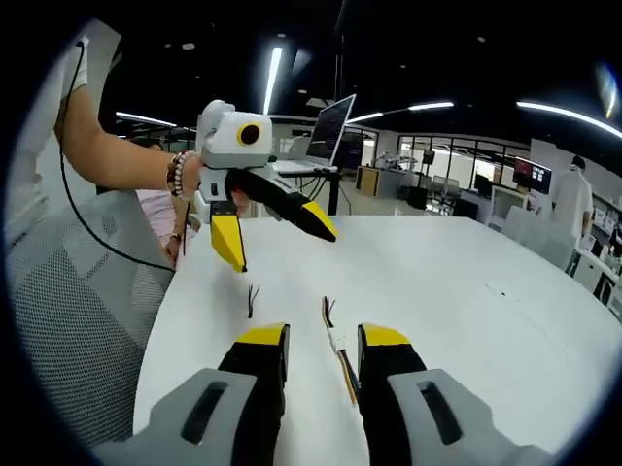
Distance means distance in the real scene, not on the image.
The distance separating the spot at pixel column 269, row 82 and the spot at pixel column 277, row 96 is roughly 0.9 metres.
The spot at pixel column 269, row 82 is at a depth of 3.1 metres.
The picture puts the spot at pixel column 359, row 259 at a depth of 0.4 metres.
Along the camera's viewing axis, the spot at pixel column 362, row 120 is 5.3 metres out.
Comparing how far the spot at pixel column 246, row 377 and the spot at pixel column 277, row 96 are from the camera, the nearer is the spot at pixel column 246, row 377.
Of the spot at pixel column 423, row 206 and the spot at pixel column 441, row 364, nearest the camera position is the spot at pixel column 441, row 364.
